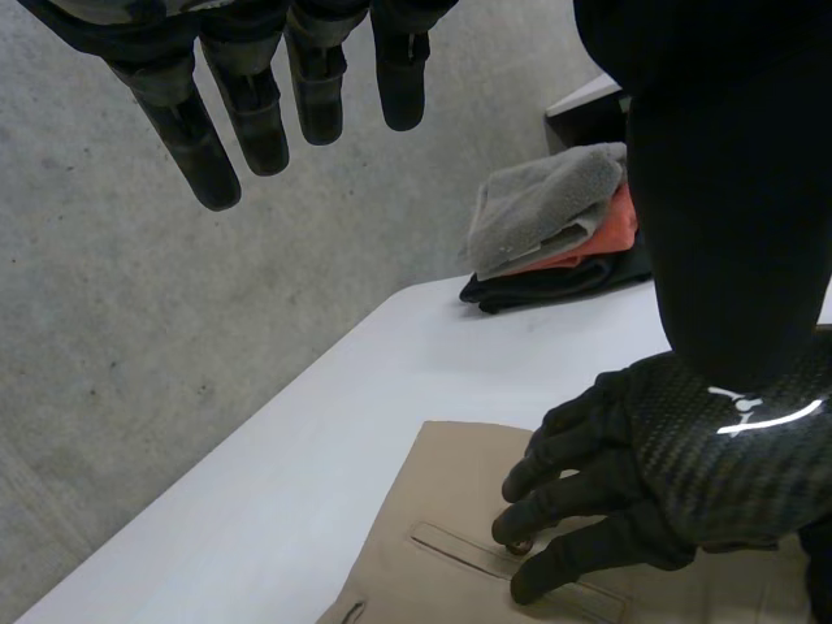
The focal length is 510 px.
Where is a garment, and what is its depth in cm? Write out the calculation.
Pixel: (550, 202)
Edges: (468, 233), (620, 182)
Apparent size = √((620 − 468)² + (233 − 182)²) = 160 px
Physical size ≈ 18.9 cm
Depth = focal length × physical size / apparent size = 510 × 18.9 / 160 = 60.2 cm
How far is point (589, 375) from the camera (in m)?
0.47
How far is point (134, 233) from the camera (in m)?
0.65
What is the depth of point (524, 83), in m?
1.58
